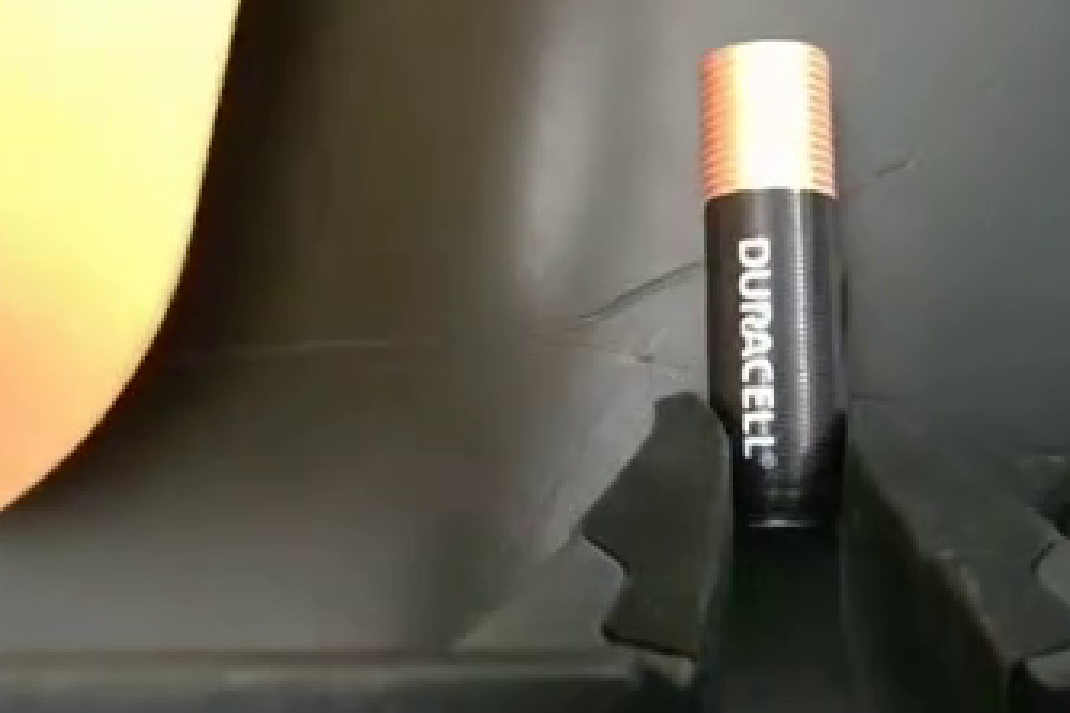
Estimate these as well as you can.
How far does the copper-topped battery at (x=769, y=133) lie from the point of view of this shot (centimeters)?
10.5 cm
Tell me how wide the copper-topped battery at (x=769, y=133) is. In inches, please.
0.5 in
